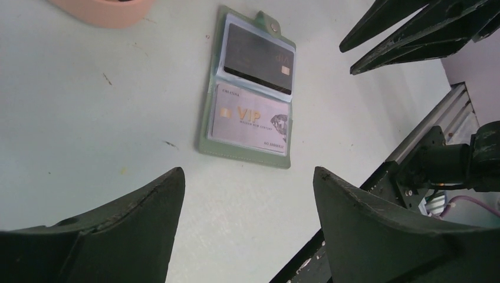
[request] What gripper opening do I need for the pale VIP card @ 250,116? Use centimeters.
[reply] Around 5.6 cm
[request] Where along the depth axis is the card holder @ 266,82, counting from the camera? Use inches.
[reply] Around 10.6 in
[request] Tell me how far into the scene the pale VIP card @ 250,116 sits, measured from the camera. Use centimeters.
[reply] Around 25.7 cm
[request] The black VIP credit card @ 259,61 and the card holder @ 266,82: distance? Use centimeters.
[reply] Around 2.3 cm
